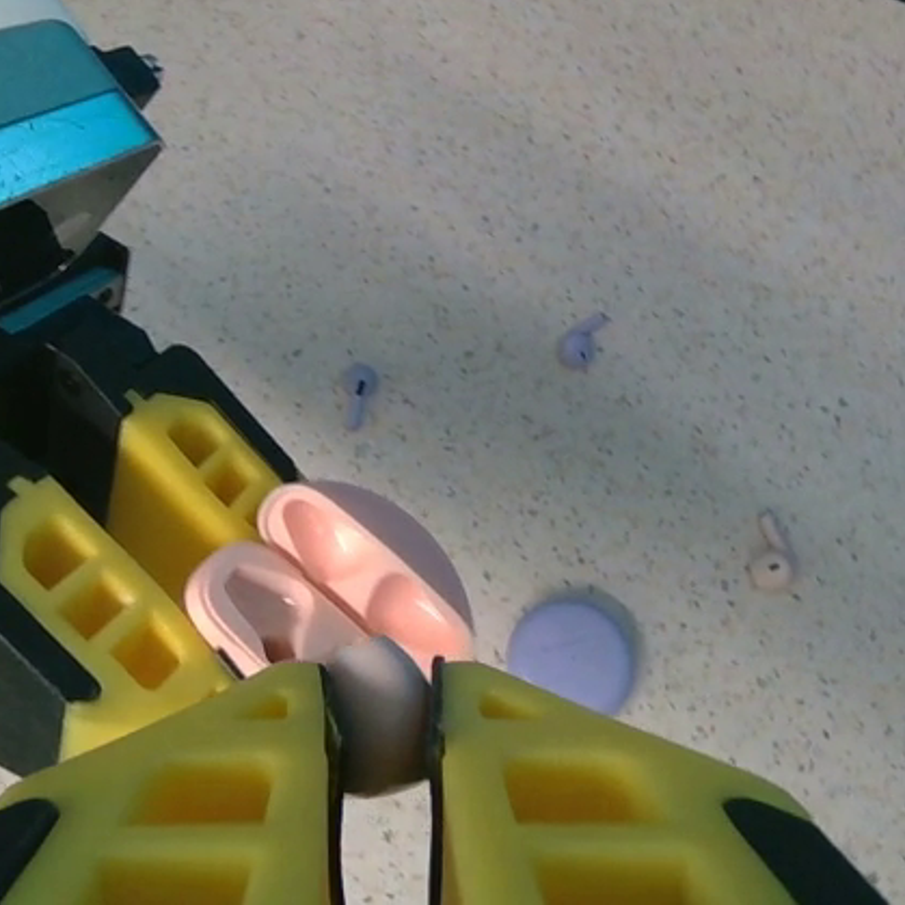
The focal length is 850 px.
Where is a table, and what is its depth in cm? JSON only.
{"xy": [651, 128], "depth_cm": 47.0}
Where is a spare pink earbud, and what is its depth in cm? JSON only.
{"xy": [772, 560], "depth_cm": 35.1}
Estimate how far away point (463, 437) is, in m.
0.395
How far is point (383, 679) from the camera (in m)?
0.087
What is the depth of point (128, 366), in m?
0.170
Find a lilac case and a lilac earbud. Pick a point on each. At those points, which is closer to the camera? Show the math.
Lilac case: at (571, 651), depth ≈ 32.6 cm
Lilac earbud: at (359, 392), depth ≈ 40.3 cm
Depths: 32.6 < 40.3
Closer to the camera: lilac case
